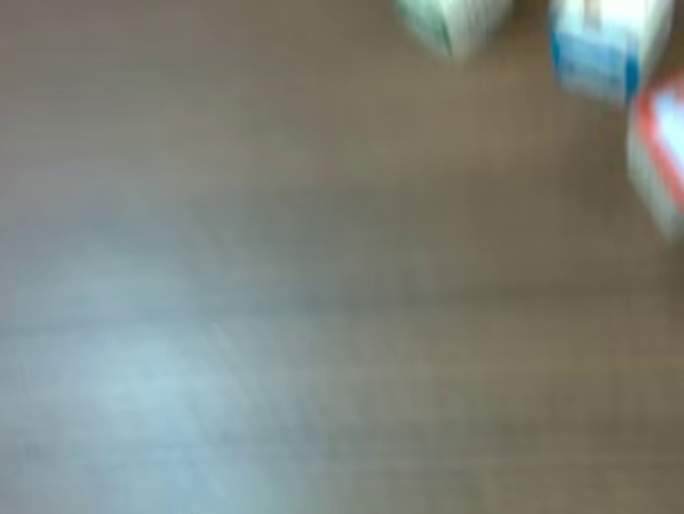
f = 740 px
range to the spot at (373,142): 0.263 meters.
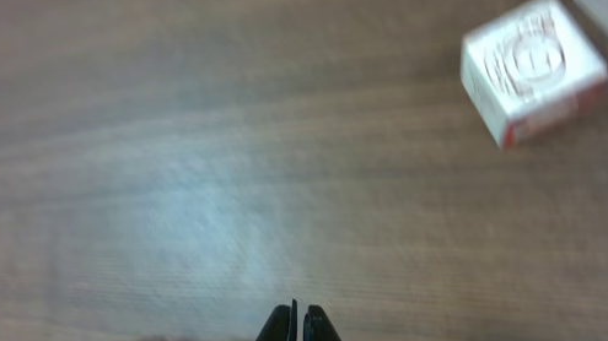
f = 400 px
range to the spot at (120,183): 0.214 meters.
